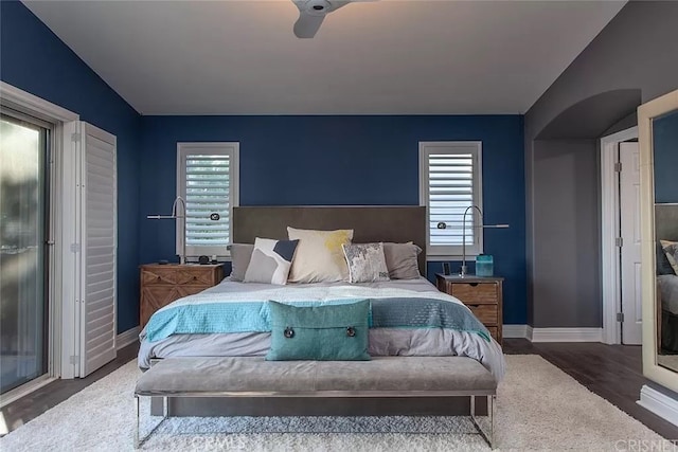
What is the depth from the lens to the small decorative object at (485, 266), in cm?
446.5
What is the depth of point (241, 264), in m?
4.27
